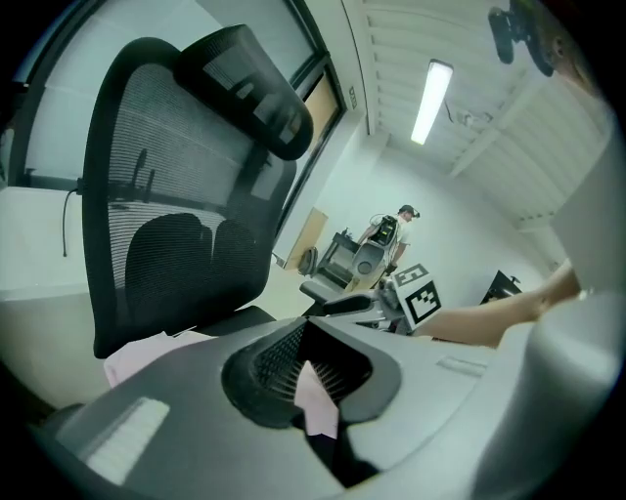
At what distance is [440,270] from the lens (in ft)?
6.537

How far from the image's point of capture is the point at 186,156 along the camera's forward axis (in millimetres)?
196

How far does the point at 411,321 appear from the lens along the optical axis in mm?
181

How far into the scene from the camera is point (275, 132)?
310 mm

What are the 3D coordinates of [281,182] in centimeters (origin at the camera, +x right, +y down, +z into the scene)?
(-9.3, -20.6, 43.7)

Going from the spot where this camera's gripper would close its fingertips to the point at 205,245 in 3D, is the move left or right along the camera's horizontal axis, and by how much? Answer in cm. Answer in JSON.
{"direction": "left", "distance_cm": 24.1}

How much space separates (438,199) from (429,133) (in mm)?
1078

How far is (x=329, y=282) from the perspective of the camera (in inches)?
95.22

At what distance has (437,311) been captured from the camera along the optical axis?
0.170 metres

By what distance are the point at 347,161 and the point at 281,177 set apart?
2124 millimetres

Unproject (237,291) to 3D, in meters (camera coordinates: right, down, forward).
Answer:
(-0.214, 0.128, 0.396)

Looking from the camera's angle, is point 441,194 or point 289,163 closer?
point 289,163

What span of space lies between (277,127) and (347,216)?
2338 mm

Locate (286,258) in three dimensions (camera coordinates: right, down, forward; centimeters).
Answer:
(-36.9, 15.9, 218.0)

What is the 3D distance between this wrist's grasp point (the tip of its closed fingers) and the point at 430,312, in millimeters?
186

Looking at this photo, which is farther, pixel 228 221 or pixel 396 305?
pixel 228 221

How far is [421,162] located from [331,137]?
1.645m

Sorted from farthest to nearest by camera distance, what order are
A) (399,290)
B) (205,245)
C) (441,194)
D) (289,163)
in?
(441,194)
(289,163)
(205,245)
(399,290)

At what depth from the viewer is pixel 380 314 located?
0.704ft

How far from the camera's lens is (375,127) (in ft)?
6.718

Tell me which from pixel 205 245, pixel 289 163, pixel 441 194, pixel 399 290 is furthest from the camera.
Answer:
pixel 441 194

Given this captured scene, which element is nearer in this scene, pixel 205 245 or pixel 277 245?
pixel 205 245

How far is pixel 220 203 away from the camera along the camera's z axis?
0.975 ft

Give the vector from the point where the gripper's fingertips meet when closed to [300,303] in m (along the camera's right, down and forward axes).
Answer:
(-0.124, 0.589, 1.531)

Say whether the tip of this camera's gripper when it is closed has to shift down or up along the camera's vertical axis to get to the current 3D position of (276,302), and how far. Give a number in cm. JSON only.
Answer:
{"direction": "down", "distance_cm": 50.7}

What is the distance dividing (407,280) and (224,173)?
0.408 metres

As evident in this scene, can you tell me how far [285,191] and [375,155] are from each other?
256.5 centimetres
